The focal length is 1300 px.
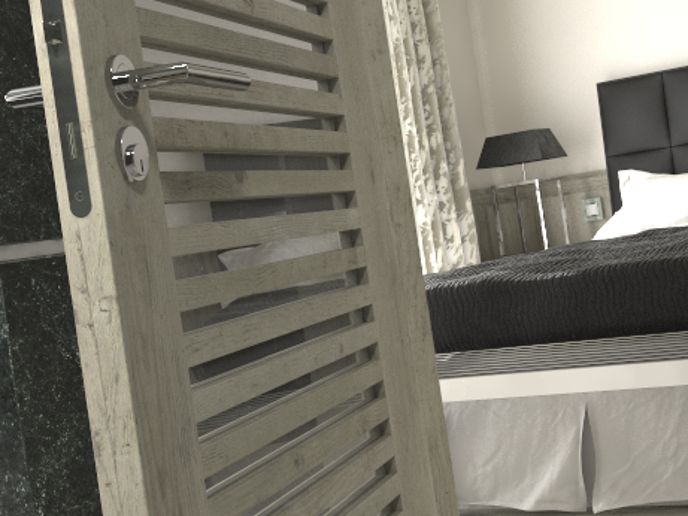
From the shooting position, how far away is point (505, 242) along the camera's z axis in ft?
25.4

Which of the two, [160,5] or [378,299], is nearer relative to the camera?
[160,5]

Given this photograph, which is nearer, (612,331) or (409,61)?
(612,331)

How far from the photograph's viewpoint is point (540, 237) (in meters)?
7.57

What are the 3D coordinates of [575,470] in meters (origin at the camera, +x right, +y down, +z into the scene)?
(0.74, 0.69, 4.19)

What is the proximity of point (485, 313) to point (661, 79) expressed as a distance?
299 centimetres

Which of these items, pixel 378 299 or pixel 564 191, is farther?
pixel 564 191

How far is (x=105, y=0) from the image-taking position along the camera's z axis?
152cm

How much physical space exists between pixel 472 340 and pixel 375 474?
7.37 ft

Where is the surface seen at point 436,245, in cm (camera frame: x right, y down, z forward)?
(49, -7, 701)

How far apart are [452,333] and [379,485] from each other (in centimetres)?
230

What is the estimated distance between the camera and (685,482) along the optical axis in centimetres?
397

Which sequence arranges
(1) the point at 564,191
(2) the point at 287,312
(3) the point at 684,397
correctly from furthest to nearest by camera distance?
(1) the point at 564,191 → (3) the point at 684,397 → (2) the point at 287,312

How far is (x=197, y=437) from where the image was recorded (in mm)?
1602

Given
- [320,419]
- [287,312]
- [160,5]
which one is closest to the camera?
[160,5]

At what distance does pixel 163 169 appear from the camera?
1.65 meters

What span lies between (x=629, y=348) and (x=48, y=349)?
2018 millimetres

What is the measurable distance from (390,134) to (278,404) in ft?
2.60

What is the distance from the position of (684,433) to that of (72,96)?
115 inches

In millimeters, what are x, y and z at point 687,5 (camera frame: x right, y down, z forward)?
(1847, -1374, 6846)

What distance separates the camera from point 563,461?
4.21m

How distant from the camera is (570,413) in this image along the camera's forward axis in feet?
13.8

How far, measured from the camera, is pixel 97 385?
4.85 feet
